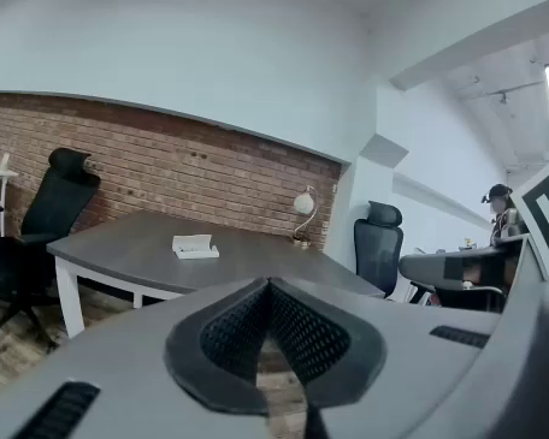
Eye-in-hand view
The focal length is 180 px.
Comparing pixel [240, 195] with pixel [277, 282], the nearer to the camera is pixel [277, 282].
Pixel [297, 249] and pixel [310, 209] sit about 27.1 cm from each other.
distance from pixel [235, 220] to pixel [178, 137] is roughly 69.0 cm
